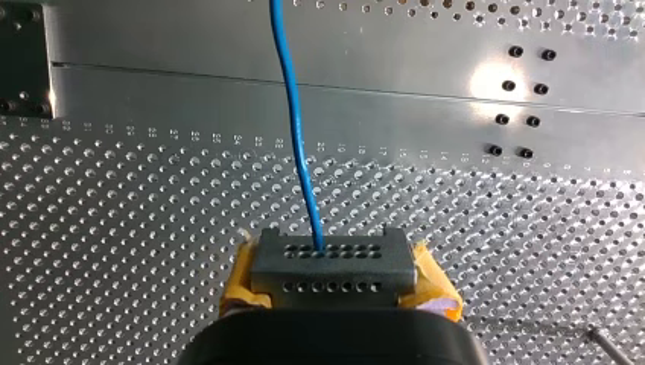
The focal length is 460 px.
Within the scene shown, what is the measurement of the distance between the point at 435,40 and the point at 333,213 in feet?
0.619

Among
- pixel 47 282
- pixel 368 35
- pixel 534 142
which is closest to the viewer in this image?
pixel 368 35

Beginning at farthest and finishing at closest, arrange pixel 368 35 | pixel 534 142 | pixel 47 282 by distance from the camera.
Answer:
1. pixel 47 282
2. pixel 534 142
3. pixel 368 35

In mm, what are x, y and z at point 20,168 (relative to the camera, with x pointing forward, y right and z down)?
(445, -294, -26)

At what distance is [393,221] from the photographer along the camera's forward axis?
0.463 m

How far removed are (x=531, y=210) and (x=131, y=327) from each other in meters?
0.440

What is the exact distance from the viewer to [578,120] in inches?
17.04

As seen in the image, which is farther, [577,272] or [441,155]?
[577,272]

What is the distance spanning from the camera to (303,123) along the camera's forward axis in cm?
43.3

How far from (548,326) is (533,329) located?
1.7 centimetres

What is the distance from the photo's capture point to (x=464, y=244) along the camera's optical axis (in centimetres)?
47.1

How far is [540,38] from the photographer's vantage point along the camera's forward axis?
410mm

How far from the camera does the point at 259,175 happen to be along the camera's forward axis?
0.448 metres

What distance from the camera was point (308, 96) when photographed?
0.425m

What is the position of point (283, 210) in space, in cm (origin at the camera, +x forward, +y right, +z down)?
(45.9, -4.1, 1.5)

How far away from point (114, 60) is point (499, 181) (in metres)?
0.379

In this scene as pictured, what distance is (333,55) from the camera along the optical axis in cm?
41.4

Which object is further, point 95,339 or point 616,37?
point 95,339

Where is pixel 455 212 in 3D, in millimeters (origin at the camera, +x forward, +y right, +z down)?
(461, 132, 17)

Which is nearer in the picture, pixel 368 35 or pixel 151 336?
pixel 368 35

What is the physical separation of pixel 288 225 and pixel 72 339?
0.274 metres

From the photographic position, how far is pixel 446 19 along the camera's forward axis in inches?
15.94

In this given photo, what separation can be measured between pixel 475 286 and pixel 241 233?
0.828ft
